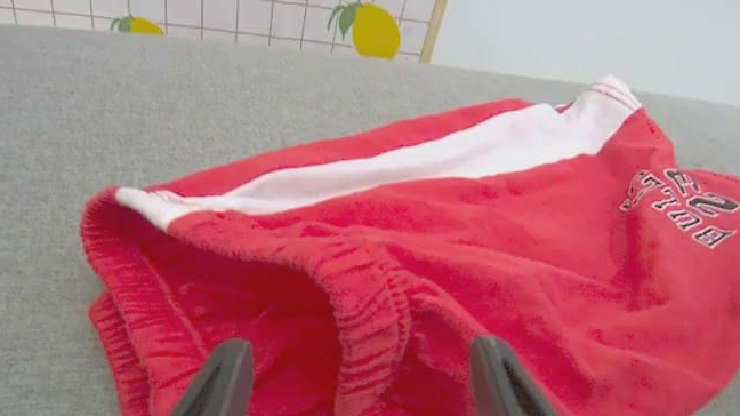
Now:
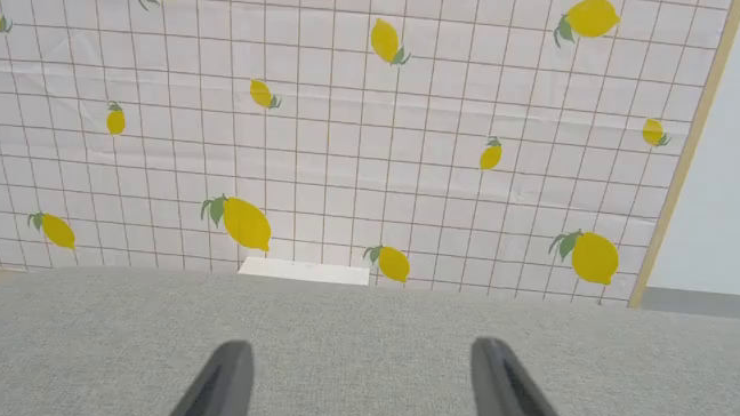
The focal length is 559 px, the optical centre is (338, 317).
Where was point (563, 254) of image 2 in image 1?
[343, 29]
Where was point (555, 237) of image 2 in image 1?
[333, 8]
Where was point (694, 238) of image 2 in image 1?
[478, 19]
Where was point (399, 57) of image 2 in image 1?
out of view
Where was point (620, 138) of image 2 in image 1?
out of view
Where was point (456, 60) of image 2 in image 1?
out of view
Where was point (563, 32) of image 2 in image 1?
out of view
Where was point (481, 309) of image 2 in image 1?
[188, 46]
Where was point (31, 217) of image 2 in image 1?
out of view
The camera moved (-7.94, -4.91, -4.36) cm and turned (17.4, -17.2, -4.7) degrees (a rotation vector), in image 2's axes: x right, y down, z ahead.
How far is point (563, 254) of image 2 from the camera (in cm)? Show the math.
Same point in image 1: (343, 29)
Lens distortion: small
With the camera's turn undone = (343, 29) rotated by (-17.4, 17.2, 4.7) degrees = (524, 220)
Disparity in x = 524 - 563 = -39 px
Pixels from centre = 524 - 338 = 186 px
Depth = (focal length × move right - pixels from centre × move ahead) / disparity = (559 × (-7.94) - 186 × (-4.36)) / (-39) = (-4438.46 - (-810.96)) / (-39) = -3627.5 / (-39) = 93.0 cm
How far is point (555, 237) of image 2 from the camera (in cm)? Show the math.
Same point in image 1: (333, 8)
Lens distortion: small
With the camera's turn undone = (333, 8) rotated by (-17.4, 17.2, 4.7) degrees = (515, 202)
Disparity in x = 515 - 555 = -40 px
Pixels from centre = 515 - 338 = 177 px
Depth = (focal length × move right - pixels from centre × move ahead) / disparity = (559 × (-7.94) - 177 × (-4.36)) / (-40) = (-4438.46 - (-771.72)) / (-40) = -3666.74 / (-40) = 91.7 cm
